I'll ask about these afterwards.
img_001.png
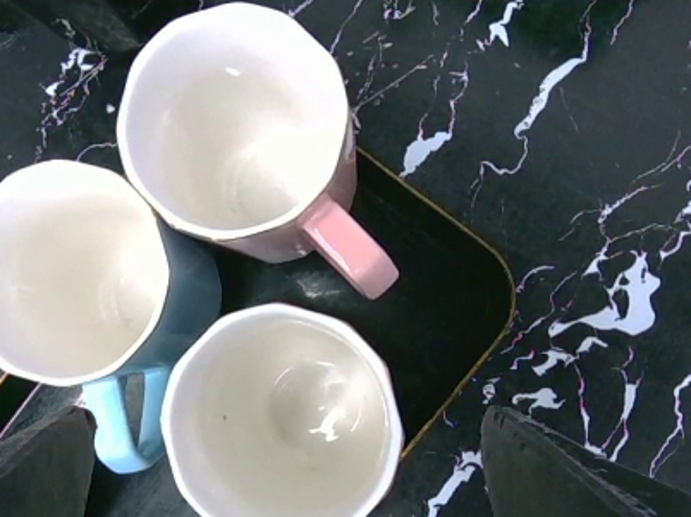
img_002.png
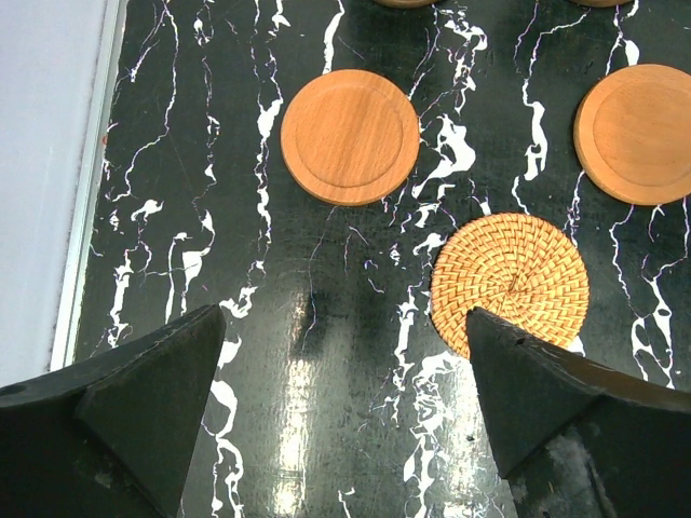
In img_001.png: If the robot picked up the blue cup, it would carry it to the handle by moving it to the right in the frame.
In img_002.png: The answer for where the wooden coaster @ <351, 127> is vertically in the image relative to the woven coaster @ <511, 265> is up.
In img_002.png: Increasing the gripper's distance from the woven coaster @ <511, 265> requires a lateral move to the left.
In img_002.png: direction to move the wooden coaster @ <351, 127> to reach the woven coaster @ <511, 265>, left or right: right
